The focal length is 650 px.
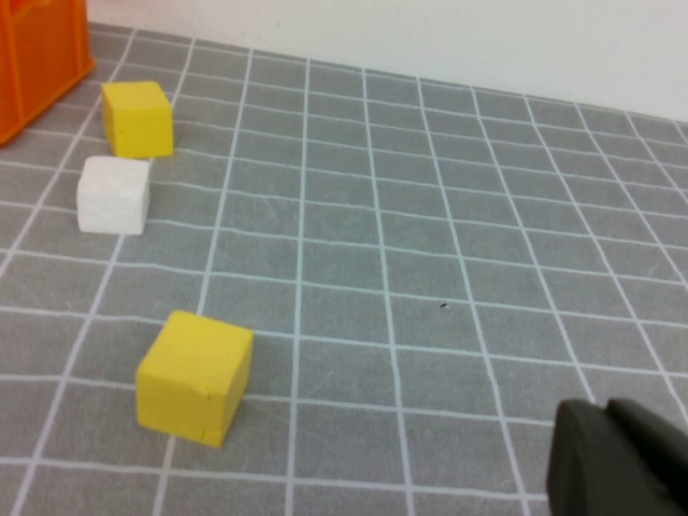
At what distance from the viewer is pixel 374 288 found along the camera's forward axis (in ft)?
1.18

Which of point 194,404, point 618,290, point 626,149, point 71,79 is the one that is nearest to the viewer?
point 194,404

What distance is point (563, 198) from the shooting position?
0.47m

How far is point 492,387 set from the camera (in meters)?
0.32

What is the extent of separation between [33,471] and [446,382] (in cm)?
18.2

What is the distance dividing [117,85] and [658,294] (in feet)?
1.18

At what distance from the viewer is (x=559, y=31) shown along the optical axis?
22.47 inches

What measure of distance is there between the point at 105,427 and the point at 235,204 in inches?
6.75

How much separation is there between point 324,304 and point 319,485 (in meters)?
0.11

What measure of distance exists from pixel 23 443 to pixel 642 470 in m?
0.23

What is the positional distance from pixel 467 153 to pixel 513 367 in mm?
218

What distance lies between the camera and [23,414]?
0.865 ft

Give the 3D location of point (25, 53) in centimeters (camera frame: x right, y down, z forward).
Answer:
(-18.9, -13.2, 39.3)

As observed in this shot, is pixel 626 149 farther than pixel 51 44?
Yes

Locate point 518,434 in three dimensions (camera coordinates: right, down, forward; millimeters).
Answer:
(81, 74, 300)

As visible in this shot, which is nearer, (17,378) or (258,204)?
(17,378)

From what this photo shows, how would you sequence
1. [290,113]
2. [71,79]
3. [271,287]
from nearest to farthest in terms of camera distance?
[271,287], [71,79], [290,113]

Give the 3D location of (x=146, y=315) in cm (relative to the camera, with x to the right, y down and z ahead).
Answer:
(-9.4, 2.0, 31.5)

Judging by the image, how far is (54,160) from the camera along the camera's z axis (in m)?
0.40

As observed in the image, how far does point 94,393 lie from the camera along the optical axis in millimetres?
277

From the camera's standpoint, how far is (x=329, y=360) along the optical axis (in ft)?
1.03

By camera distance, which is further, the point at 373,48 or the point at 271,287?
the point at 373,48

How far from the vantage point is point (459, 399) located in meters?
0.31
